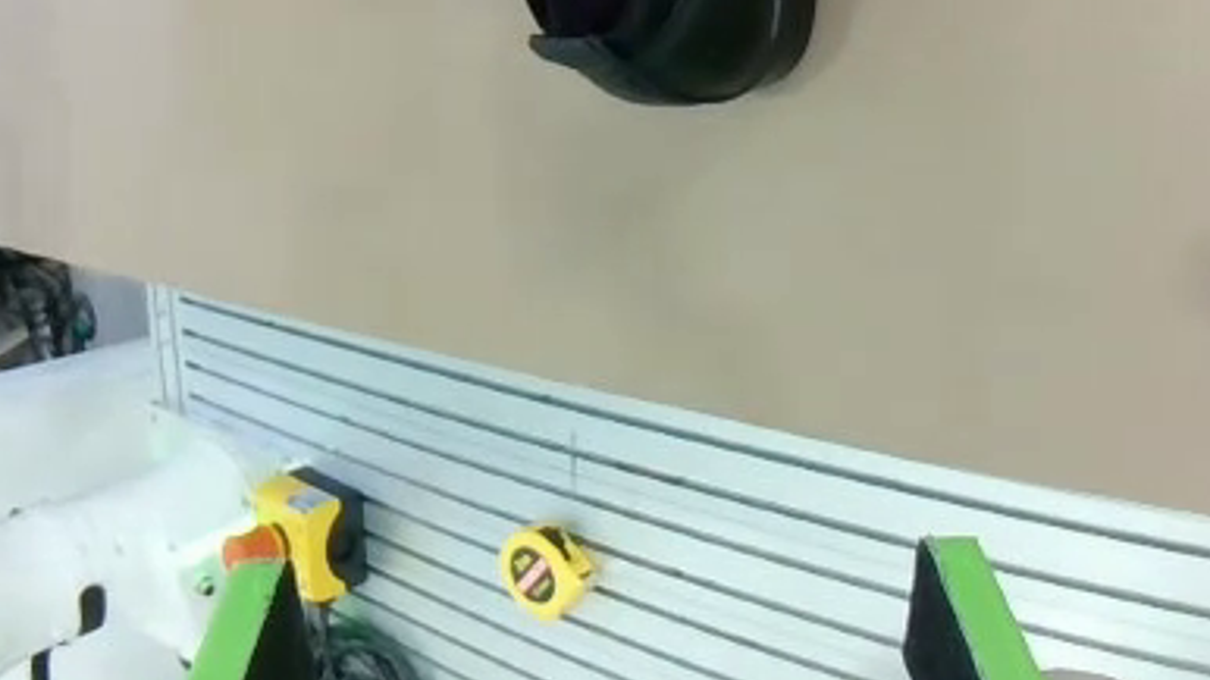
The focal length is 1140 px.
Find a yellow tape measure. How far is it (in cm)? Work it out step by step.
Pixel: (543, 568)
Edges: (512, 537), (574, 599)
Size in pixels = sqrt((574 - 512)**2 + (599 - 537)**2) = 88 px
Real size ~ 5.7 cm
Distance = focal length * real size / size in pixels = 1140 * 5.7 / 88 = 73.8 cm
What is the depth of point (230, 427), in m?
0.96
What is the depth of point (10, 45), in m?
0.83
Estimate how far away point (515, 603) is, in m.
0.76
